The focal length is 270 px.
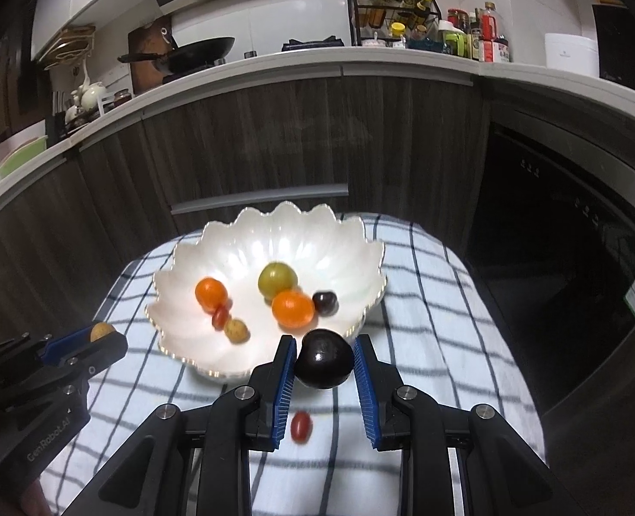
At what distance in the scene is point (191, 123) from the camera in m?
0.62

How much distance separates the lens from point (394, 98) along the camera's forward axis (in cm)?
56.9

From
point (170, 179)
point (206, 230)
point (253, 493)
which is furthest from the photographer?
point (170, 179)

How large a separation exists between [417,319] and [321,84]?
1.910ft

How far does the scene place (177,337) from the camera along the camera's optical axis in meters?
0.25

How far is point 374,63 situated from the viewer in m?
0.52

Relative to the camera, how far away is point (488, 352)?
22.7 centimetres

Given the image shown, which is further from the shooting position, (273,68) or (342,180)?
(342,180)

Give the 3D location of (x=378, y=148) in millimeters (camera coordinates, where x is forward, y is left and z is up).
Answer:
(659, -160, 295)

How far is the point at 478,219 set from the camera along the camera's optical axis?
700 millimetres

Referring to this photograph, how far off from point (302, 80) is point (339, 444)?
2.314 ft

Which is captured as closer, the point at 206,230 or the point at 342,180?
the point at 206,230

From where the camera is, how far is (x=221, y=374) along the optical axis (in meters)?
0.18

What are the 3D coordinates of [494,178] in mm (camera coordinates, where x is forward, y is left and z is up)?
(576, -469, 219)

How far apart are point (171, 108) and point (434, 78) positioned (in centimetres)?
70.8

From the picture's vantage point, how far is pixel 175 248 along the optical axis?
33.5 centimetres

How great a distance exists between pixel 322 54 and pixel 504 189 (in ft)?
1.81

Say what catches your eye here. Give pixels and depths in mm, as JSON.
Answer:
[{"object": "dark plum", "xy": [324, 358], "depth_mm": 107}]
